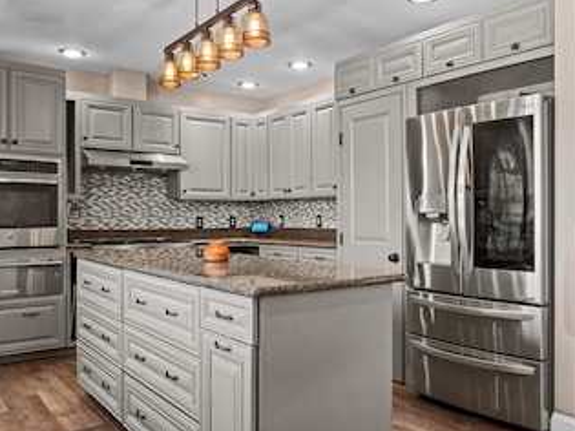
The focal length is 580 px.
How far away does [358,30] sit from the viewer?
4328 mm

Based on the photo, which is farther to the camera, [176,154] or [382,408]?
[176,154]

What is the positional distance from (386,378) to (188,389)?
755 mm

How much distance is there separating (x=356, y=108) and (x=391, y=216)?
0.82 metres

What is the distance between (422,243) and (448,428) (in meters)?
1.03

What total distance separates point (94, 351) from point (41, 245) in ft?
5.32

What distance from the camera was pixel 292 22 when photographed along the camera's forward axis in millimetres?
4173

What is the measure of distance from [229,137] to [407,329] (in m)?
3.18

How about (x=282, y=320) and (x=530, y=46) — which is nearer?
(x=282, y=320)

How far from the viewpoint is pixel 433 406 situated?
3.38 m

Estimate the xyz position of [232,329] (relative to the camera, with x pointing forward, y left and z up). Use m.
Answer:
(1.97, 0.18, -0.39)

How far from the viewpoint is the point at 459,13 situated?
12.9 feet

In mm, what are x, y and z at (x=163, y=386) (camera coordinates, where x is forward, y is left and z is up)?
(2452, 514, -714)

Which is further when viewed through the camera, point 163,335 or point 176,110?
point 176,110

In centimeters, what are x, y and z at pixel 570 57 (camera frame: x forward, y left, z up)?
(277, -137, 76)

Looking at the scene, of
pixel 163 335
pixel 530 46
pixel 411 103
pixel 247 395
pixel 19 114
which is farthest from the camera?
pixel 19 114

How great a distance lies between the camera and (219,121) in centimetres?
595

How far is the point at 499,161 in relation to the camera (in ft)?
9.88

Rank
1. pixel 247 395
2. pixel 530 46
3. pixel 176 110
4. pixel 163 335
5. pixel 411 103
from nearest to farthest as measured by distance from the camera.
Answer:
pixel 247 395, pixel 163 335, pixel 530 46, pixel 411 103, pixel 176 110

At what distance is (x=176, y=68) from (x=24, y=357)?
2792mm

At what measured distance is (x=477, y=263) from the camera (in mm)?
3097

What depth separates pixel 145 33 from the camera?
439 centimetres

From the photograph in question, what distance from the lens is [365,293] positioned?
216 cm
